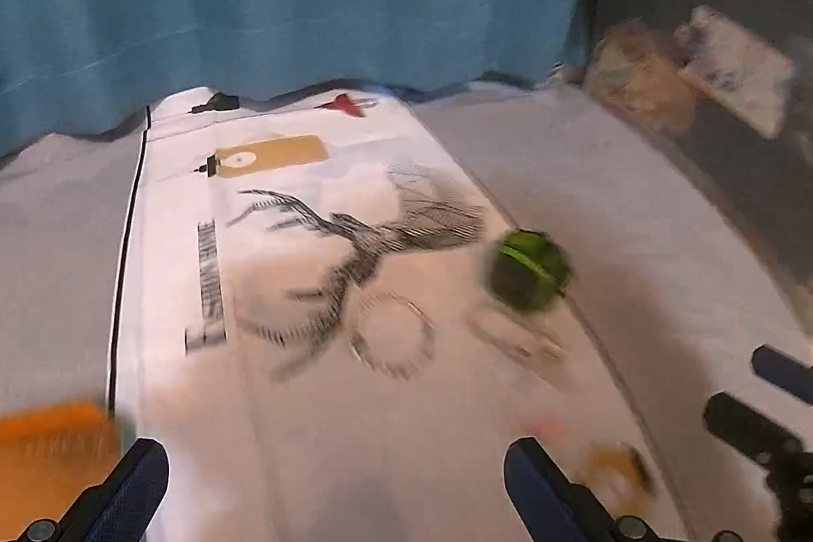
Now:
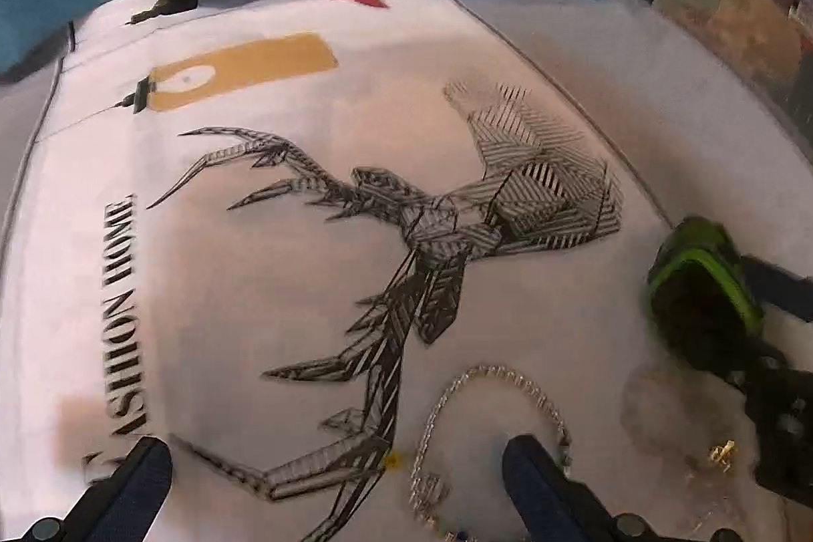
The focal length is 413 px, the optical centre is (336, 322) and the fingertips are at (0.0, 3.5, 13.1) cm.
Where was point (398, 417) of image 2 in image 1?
[343, 314]
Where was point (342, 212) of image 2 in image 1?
[325, 233]
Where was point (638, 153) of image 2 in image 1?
[515, 196]
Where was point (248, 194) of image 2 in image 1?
[277, 223]
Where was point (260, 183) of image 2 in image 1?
[284, 218]
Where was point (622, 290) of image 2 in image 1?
[474, 268]
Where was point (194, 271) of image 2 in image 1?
[250, 256]
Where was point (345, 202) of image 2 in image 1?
[326, 229]
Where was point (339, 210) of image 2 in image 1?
[323, 232]
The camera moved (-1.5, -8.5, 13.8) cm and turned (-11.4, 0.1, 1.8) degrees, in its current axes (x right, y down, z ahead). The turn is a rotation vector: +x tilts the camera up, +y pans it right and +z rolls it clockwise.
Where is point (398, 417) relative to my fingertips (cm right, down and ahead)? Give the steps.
Same point in image 1: (343, 314)
Lens distortion: small
Without the rotation = (343, 314) rotated by (11.4, -0.1, -1.8) degrees = (341, 230)
Parallax in y = 230 - 417 = -187 px
Pixels from centre = 230 - 322 = -92 px
Depth = (focal length · move down - pixels from centre · move ahead) / parallax = (413 · (-8.5) - (-92) · 13.8) / (-187) = (-3510.5 - (-1269.6)) / (-187) = -2240.9 / (-187) = 12.0 cm
Right of the camera = (x - centre x) · depth / focal length = (398 - 336) · 12.0 / 413 = 1.8 cm
Down from the camera = (y - centre y) · depth / focal length = (417 - 322) · 12.0 / 413 = 2.8 cm
Offset = (right, down, depth) - fingertips = (1.8, 2.8, 12.0) - (0.0, 3.5, 13.1) = (1.8, -0.7, -1.1) cm
Would closing now pinch that exact spot? yes
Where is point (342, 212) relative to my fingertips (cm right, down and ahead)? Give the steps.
Same point in image 1: (325, 233)
Lens distortion: small
Without the rotation = (325, 233) rotated by (11.4, -0.1, -1.8) degrees = (319, 142)
Parallax in y = 142 - 212 = -70 px
Pixels from centre = 142 - 322 = -180 px
Depth = (focal length · move down - pixels from centre · move ahead) / parallax = (413 · (-8.5) - (-180) · 13.8) / (-70) = (-3510.5 - (-2484)) / (-70) = -1026.5 / (-70) = 14.7 cm
Right of the camera = (x - centre x) · depth / focal length = (342 - 336) · 14.7 / 413 = 0.2 cm
Down from the camera = (y - centre y) · depth / focal length = (212 - 322) · 14.7 / 413 = -3.9 cm
Offset = (right, down, depth) - fingertips = (0.2, -3.9, 14.7) - (0.0, 3.5, 13.1) = (0.2, -7.4, 1.6) cm
Would closing now pinch that exact spot? no
